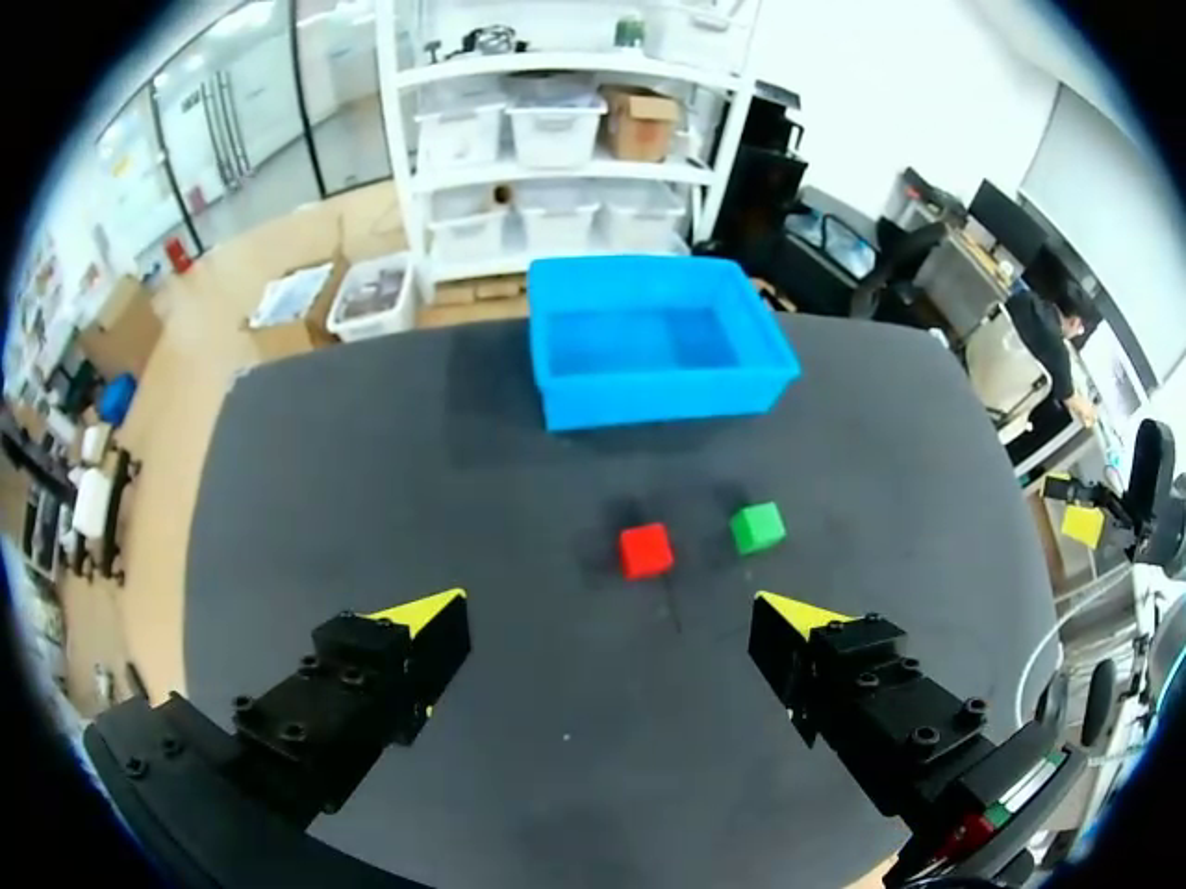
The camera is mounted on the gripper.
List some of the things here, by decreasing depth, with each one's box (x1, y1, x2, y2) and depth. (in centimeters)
cardboard box: [473, 274, 526, 300], 141.7 cm
cardboard box: [432, 282, 476, 306], 138.6 cm
white plastic basket: [600, 182, 686, 254], 127.3 cm
white plastic basket: [326, 252, 415, 343], 125.7 cm
white plastic basket: [515, 182, 600, 256], 121.6 cm
white plastic basket: [428, 185, 508, 261], 115.3 cm
cardboard box: [241, 246, 348, 361], 103.9 cm
blue plastic bin: [528, 256, 801, 432], 39.7 cm
green cube: [730, 502, 786, 556], 28.3 cm
red cube: [619, 522, 675, 580], 26.5 cm

